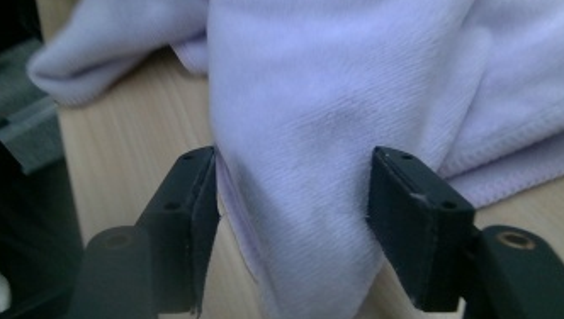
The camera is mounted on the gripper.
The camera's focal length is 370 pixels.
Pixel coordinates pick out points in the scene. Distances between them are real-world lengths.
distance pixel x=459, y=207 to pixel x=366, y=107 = 4.5 centimetres.
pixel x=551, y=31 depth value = 14.8 centimetres.
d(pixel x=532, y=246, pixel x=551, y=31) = 12.3 centimetres.
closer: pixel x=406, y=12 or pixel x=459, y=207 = Pixel x=459, y=207.
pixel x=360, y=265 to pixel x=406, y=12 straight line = 8.9 centimetres.
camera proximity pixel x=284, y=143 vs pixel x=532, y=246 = Pixel x=532, y=246.
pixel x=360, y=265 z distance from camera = 9.8 centimetres.
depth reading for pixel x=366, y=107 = 10.7 centimetres.
